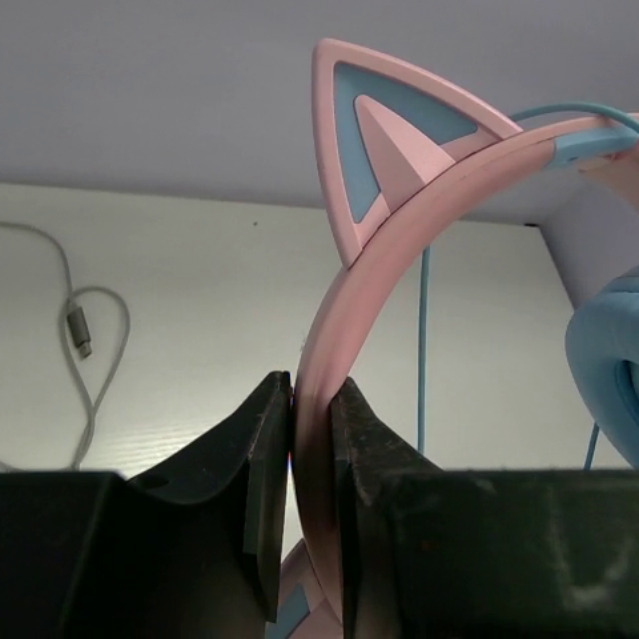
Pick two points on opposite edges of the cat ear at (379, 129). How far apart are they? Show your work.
Real span ≈ 4.0 cm
Endpoints: (315, 48), (424, 186)
Apparent span = √((424 − 315)² + (186 − 48)²) = 176 px
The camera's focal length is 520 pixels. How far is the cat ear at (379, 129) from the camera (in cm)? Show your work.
Depth = focal length × real span ÷ apparent span = 520 × 4.0 ÷ 176 = 11.8 cm
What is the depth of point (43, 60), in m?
0.416
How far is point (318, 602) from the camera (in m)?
0.141
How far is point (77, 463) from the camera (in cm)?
42.9
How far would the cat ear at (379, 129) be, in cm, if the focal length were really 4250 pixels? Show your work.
Depth = focal length × real span ÷ apparent span = 4250 × 4.0 ÷ 176 = 96.6 cm
